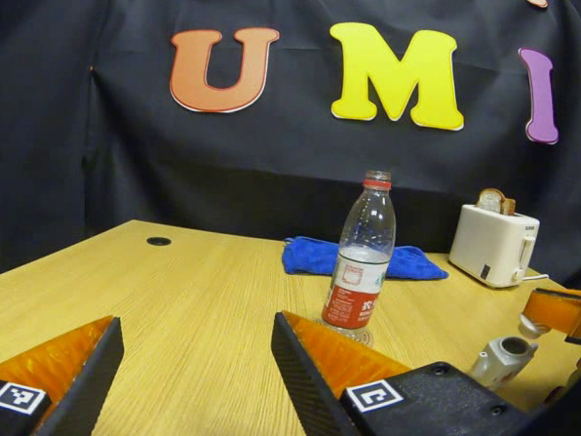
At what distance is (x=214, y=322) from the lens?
1.069 feet

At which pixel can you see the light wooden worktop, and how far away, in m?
(185, 324), 0.309 m

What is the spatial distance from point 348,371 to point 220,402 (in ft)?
0.54

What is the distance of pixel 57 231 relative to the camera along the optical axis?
0.65 meters

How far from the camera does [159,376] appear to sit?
0.22 meters

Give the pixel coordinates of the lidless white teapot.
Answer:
(499, 358)

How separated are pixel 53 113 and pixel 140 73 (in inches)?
10.74

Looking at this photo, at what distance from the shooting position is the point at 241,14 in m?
0.68

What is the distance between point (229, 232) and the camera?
0.72m

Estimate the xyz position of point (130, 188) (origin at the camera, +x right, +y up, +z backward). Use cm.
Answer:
(-42.2, 8.5, -74.3)

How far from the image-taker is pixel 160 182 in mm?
719

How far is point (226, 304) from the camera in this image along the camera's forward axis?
0.37 meters

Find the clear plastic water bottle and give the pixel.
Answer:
[361, 256]

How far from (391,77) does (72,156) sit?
2.777ft

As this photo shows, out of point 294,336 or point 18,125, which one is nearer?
point 294,336

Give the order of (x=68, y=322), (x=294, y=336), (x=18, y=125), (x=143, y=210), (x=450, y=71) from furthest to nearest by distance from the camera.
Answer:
(x=143, y=210), (x=450, y=71), (x=18, y=125), (x=68, y=322), (x=294, y=336)

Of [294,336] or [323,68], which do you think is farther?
[323,68]

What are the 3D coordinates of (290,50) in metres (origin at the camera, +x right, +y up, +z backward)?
(0.027, 0.460, -0.667)

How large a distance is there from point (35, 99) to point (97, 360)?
796 millimetres

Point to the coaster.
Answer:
(358, 335)

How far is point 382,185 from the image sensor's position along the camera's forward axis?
29.9cm
